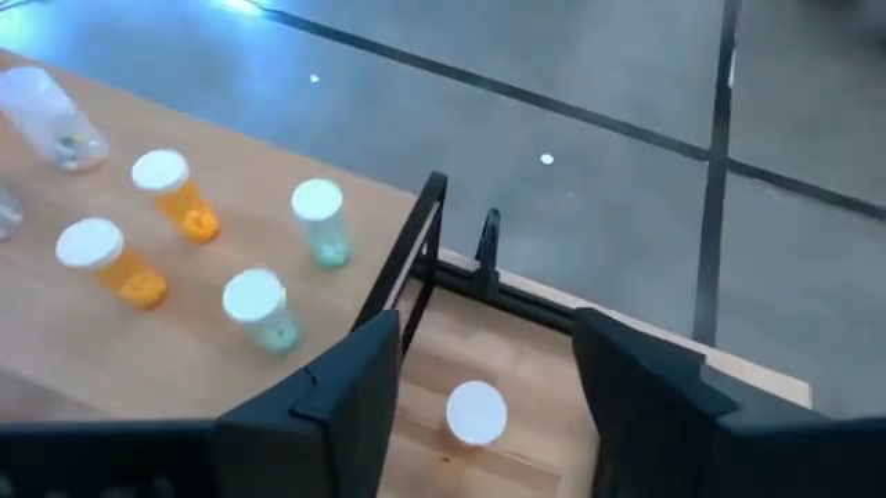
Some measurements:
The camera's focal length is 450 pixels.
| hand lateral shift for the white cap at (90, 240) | Left 18.4 centimeters |
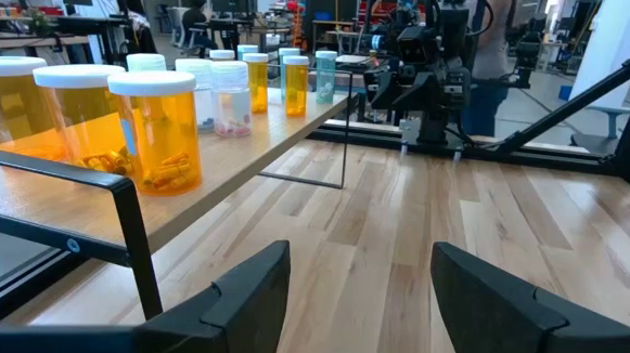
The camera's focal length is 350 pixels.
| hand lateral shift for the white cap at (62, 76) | Left 15.5 centimeters |
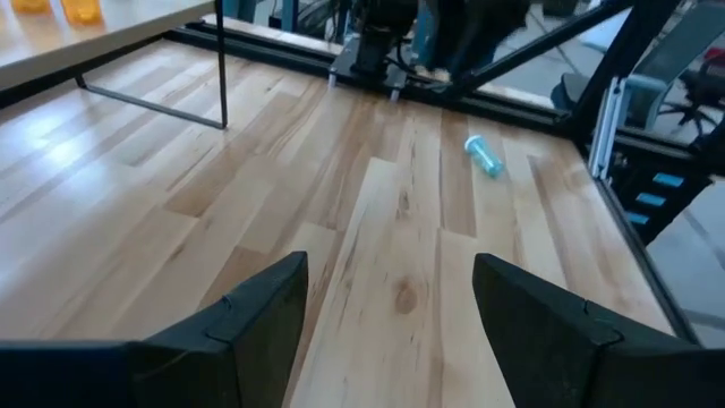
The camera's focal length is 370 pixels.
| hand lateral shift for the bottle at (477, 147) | Right 14.2 centimeters |
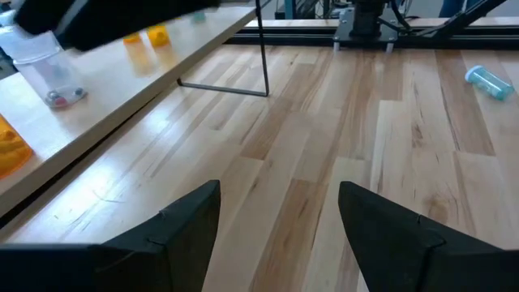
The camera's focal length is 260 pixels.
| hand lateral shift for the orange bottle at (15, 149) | Left 17.1 centimeters |
